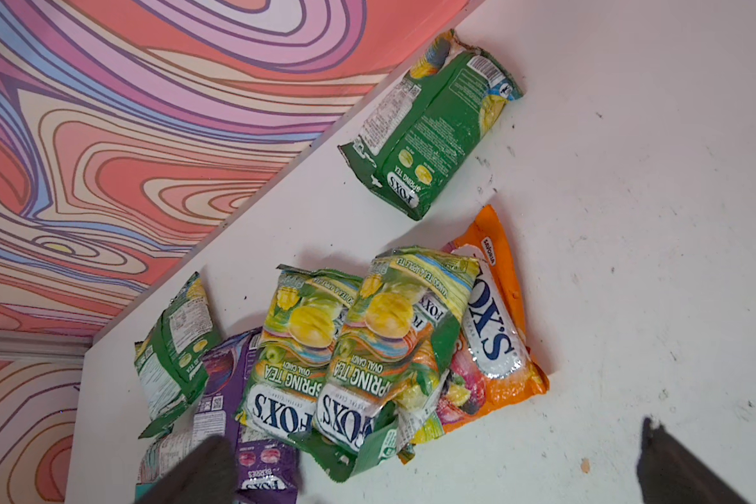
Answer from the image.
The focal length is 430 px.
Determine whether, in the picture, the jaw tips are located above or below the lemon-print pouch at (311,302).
below

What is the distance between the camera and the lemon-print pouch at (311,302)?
16.4 inches

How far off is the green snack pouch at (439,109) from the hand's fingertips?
12.8 inches

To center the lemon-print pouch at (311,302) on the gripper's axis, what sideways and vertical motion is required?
left: 4.8 inches / down: 6.7 inches

